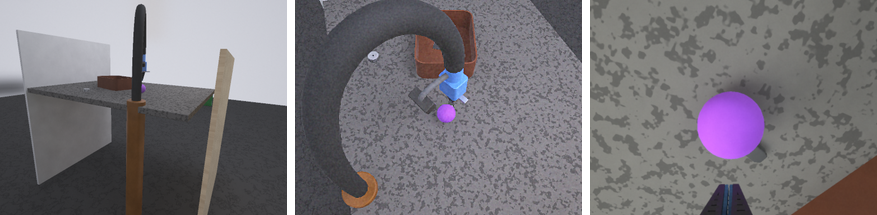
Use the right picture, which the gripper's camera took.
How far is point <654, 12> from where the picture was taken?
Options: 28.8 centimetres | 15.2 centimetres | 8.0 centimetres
15.2 centimetres
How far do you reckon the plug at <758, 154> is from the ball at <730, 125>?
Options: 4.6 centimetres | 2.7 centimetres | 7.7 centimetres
7.7 centimetres
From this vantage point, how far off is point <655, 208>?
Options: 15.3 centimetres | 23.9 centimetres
23.9 centimetres
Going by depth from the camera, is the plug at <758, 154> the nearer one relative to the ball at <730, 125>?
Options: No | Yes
No
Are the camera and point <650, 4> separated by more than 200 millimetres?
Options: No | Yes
No
